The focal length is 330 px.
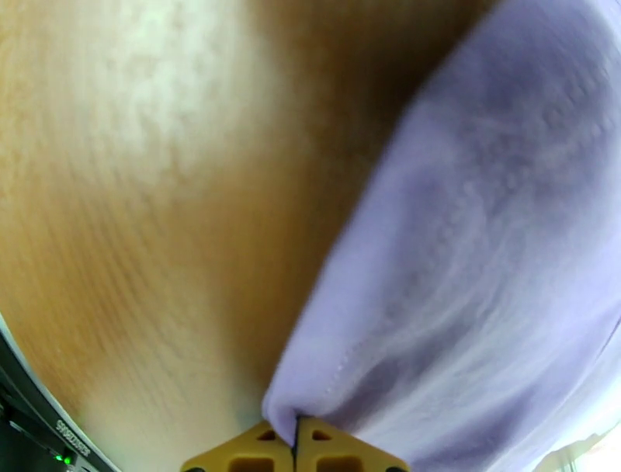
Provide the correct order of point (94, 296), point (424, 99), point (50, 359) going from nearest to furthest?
point (424, 99)
point (94, 296)
point (50, 359)

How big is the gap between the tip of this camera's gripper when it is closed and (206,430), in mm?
37

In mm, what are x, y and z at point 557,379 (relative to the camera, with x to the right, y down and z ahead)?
(105, 49, 91)

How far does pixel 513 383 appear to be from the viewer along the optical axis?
0.283ft

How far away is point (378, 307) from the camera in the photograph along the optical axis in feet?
0.207

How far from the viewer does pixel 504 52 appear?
3.7 centimetres

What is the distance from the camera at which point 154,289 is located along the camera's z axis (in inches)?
2.37

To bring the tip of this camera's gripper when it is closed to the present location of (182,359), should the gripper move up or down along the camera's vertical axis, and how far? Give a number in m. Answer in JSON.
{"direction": "up", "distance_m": 0.024}

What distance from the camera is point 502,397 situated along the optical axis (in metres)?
0.093

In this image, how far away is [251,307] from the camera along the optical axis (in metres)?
0.062

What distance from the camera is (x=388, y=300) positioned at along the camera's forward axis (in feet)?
0.205

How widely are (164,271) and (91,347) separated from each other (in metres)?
0.043

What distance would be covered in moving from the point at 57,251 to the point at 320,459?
0.075 meters

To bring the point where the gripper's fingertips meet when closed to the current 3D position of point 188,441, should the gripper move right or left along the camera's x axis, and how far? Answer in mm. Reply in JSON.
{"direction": "left", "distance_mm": 46}

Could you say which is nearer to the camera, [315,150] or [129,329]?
[315,150]

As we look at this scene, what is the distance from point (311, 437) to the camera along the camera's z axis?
74 millimetres

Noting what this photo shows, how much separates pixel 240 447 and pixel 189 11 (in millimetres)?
87

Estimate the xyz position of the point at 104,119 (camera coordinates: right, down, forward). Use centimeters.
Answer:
(-3.0, -2.1, 3.9)

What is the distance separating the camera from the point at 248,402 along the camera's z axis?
3.34 inches

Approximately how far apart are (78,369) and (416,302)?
0.102m

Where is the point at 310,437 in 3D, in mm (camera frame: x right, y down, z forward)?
(3, 46, 74)

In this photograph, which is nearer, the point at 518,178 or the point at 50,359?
the point at 518,178

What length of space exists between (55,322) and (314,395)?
7.4 centimetres

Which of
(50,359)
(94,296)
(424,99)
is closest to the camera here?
(424,99)

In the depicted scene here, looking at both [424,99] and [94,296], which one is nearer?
[424,99]

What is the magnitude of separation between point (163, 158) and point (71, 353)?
0.074m

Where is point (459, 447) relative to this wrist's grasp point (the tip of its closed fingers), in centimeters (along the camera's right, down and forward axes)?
(7.2, 3.8, 2.6)
